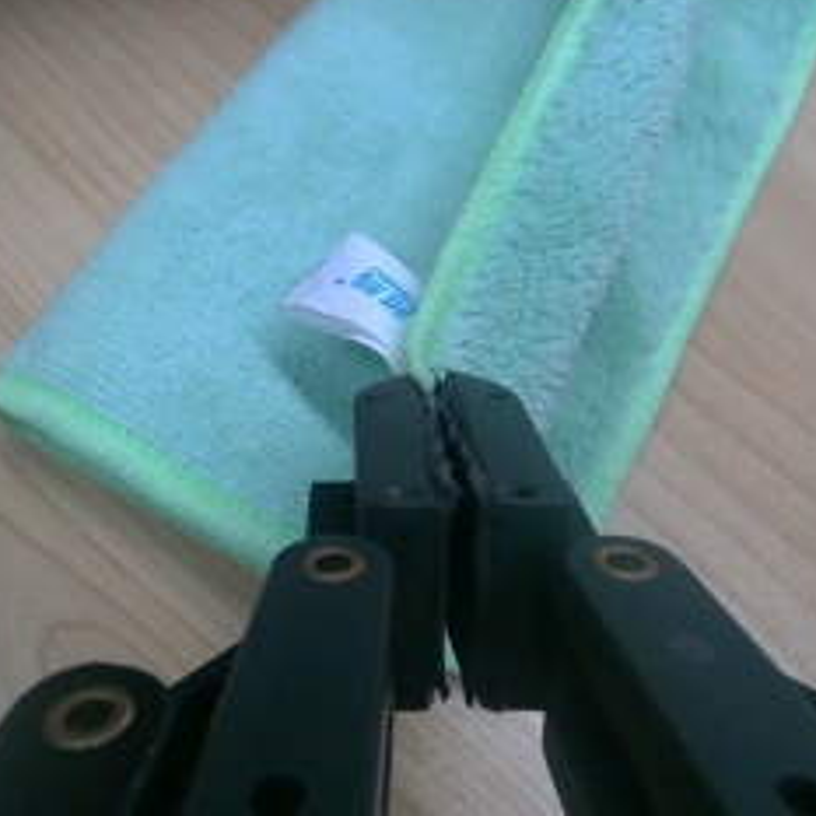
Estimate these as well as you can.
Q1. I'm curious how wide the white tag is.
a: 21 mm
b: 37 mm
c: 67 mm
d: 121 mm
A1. a

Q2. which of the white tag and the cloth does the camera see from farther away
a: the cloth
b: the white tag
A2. a

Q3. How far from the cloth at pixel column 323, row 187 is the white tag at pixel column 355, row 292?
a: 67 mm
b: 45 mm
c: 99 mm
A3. b

